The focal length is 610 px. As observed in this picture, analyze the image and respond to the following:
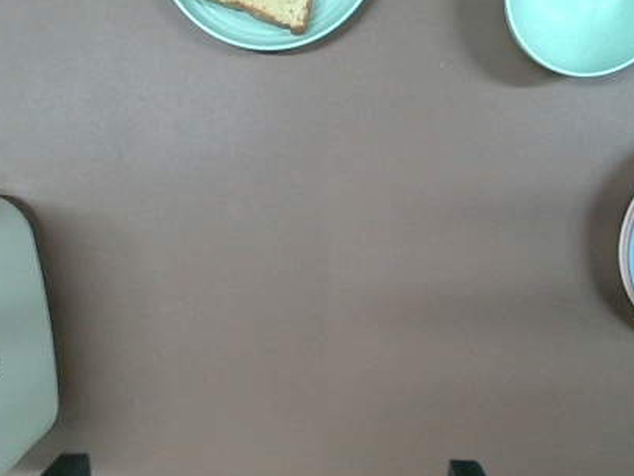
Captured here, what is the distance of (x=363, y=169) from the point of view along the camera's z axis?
56.2 cm

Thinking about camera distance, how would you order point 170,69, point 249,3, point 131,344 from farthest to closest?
1. point 131,344
2. point 170,69
3. point 249,3

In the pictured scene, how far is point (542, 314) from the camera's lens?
575 millimetres

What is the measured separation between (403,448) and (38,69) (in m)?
0.505

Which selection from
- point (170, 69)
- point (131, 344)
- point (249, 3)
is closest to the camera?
point (249, 3)

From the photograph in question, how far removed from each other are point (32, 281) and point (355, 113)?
33.4cm

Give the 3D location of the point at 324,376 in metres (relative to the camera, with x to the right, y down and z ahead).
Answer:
(0.007, 0.138, 0.593)

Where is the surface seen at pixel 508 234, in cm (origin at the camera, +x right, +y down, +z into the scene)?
(17.7, -0.2, 56.6)

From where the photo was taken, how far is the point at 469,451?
0.598 m

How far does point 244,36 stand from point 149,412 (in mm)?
376

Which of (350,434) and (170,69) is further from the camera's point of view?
(350,434)

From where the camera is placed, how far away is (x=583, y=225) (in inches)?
22.12

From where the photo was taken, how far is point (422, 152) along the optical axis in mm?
558

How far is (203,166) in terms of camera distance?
56.6 cm

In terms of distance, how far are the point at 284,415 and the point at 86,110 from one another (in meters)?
0.351

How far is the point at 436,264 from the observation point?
0.572m

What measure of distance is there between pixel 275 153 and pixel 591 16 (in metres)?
0.296

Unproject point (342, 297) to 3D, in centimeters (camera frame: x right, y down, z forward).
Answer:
(2.4, 5.7, 58.0)

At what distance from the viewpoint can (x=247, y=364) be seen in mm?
593

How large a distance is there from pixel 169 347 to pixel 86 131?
0.220 metres

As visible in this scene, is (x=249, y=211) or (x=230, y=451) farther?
(x=230, y=451)

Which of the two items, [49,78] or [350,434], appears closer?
[49,78]

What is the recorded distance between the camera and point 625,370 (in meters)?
0.581
